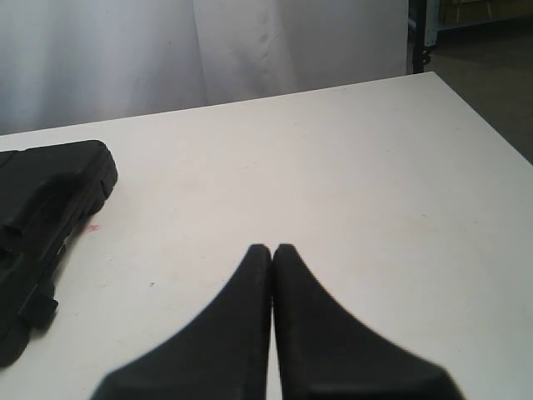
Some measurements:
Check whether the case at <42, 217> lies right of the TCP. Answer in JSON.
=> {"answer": false}
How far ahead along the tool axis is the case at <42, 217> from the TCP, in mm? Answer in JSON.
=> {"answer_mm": 282}
